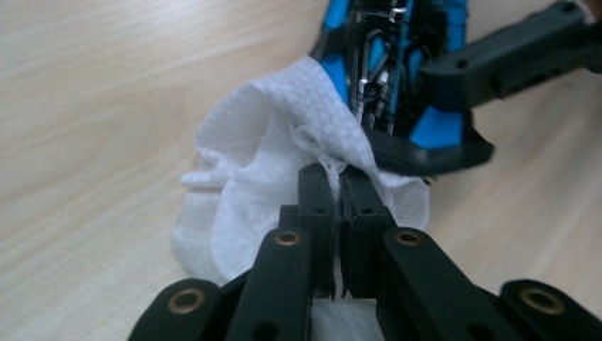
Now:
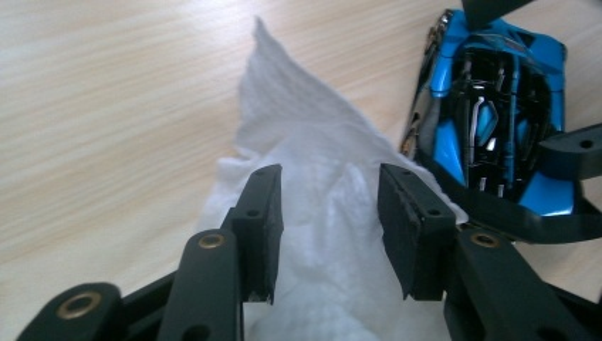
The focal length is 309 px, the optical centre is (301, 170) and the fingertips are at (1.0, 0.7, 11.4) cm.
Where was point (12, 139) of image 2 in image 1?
out of view
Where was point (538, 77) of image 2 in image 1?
[435, 6]
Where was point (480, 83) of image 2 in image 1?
[372, 13]
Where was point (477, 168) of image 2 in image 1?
[367, 104]
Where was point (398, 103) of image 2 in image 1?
[300, 47]
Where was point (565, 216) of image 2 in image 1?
[449, 147]
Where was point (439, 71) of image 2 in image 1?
[336, 6]
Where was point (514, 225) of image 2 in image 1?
[395, 159]
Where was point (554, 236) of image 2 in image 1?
[434, 168]
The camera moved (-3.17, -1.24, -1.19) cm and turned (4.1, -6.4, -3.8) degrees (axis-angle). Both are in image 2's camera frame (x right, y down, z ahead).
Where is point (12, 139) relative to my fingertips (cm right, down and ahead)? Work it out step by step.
In image 1: out of view, so can't triangulate
Depth ≈ 13.6 cm
Right of the camera ≈ -12.9 cm
Down from the camera ≈ -1.4 cm
From the fingertips = (right, down, depth) - fingertips = (-12.9, -1.4, 13.6) - (1.0, 0.7, 11.4) = (-13.9, -2.1, 2.2) cm
Between the fingers? no
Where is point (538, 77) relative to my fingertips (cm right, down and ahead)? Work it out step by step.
In image 1: (435, 6)
Lens distortion: small
Corrected for the turn = (435, 6) rotated by (-4.1, 6.4, 3.8) degrees = (483, 35)
Disparity in x = 483 - 538 = -55 px
Pixels from centre = 483 - 301 = 182 px
Depth = (focal length * move right - pixels from centre * move ahead) / disparity = (309 * (-3.17) - 182 * (-1.19)) / (-55) = (-979.53 - (-216.58)) / (-55) = -762.95 / (-55) = 13.9 cm
Right of the camera ≈ 10.8 cm
Down from the camera ≈ -4.3 cm
From the fingertips = (right, down, depth) - fingertips = (10.8, -4.3, 13.9) - (1.0, 0.7, 11.4) = (9.8, -5.0, 2.5) cm
Between the fingers? no
